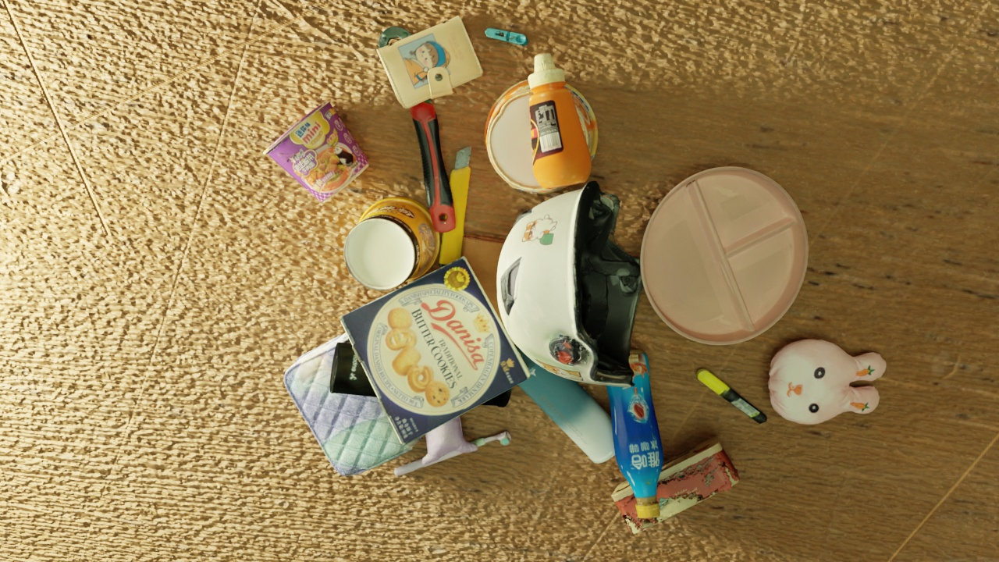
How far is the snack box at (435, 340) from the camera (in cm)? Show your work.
Opposite edges: (370, 382), (498, 315)
True span parallel to the image plane: about 18.4 cm
Span in pixels = sqrt((498 - 370)^2 + (382 - 315)^2) = 144 px
Focal length: about 720 px
Distance = focal length * true span / span in pixels = 720 * 18.4 / 144 = 92.0 cm
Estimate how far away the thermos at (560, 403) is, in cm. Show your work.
Opposite edges: (523, 359), (614, 451)
True span parallel to the image plane: about 17.9 cm
Span in pixels = sqrt((614 - 523)^2 + (451 - 359)^2) = 129 px
Distance = focal length * true span / span in pixels = 720 * 17.9 / 129 = 99.9 cm
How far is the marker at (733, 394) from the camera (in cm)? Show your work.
Opposite edges: (697, 370), (765, 421)
True span parallel to the image plane: about 12.1 cm
Span in pixels = sqrt((765 - 697)^2 + (421 - 370)^2) = 85 px
Distance = focal length * true span / span in pixels = 720 * 12.1 / 85 = 102.5 cm
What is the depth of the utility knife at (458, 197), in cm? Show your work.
Opposite edges: (461, 148), (449, 262)
True span parallel to the image plane: about 15.7 cm
Span in pixels = sqrt((461 - 449)^2 + (262 - 148)^2) = 115 px
Distance = focal length * true span / span in pixels = 720 * 15.7 / 115 = 98.3 cm
